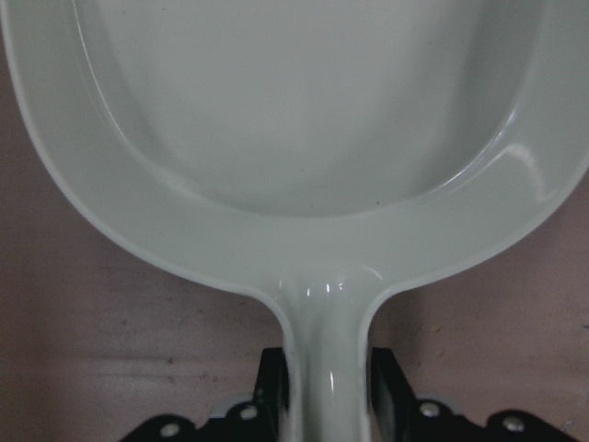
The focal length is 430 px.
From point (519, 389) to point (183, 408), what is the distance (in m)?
0.186

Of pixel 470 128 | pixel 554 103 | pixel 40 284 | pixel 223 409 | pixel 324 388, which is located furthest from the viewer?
pixel 40 284

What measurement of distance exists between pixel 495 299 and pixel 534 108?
0.099 meters

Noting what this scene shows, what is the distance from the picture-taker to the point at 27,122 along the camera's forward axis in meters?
0.153

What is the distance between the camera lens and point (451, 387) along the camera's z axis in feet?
0.772

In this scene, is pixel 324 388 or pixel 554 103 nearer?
pixel 324 388

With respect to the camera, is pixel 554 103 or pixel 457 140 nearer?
pixel 554 103

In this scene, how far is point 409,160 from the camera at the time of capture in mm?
205

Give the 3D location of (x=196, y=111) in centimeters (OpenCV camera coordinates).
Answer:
(-4.6, -5.0, 19.8)

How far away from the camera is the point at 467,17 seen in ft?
0.627

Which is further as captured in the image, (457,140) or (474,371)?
(474,371)

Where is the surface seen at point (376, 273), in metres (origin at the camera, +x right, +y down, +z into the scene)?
(0.032, 0.020, 0.168)

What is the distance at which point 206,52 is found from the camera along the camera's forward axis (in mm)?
192

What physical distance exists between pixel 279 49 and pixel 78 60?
0.285ft

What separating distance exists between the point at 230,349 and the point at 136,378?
0.176 ft

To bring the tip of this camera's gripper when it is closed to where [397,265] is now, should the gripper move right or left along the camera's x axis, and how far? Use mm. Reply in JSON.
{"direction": "right", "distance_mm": 28}

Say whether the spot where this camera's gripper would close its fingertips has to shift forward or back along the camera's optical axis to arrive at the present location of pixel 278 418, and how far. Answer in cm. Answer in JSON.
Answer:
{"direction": "back", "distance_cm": 3.9}

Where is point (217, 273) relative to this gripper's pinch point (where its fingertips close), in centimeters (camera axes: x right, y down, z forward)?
(-4.2, -3.7, 0.3)

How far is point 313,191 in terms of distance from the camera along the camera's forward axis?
0.683 feet

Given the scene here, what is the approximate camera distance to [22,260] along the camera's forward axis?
0.707 ft

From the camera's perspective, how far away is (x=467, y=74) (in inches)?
7.71

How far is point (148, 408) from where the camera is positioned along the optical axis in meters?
0.234

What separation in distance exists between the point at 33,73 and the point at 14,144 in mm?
60

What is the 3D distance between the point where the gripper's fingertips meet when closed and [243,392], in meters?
0.092

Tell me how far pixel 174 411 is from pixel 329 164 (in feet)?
0.519

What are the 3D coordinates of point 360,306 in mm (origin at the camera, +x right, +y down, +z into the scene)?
(24, 32, 159)

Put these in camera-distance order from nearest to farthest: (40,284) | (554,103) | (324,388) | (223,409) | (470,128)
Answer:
1. (223,409)
2. (324,388)
3. (554,103)
4. (470,128)
5. (40,284)
